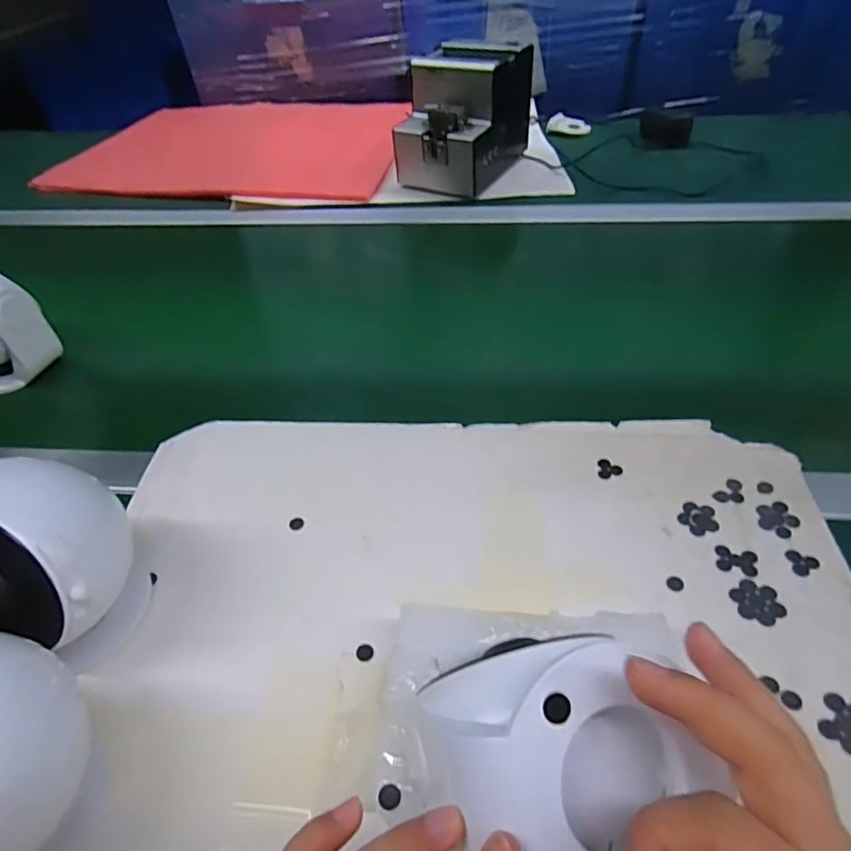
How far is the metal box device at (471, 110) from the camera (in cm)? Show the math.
Opposite edges: (466, 41), (466, 199)
Real size ≈ 22.6 cm
Apparent size = 199 - 41 = 158 px
Focal length ≈ 550 px
Depth = focal length × real size / apparent size = 550 × 22.6 / 158 = 78.7 cm
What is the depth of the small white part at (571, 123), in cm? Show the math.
Opposite edges: (547, 122), (591, 128)
Real size ≈ 7.5 cm
Apparent size = √((591 - 547)² + (128 - 122)²) = 44 px
Depth = focal length × real size / apparent size = 550 × 7.5 / 44 = 93.8 cm
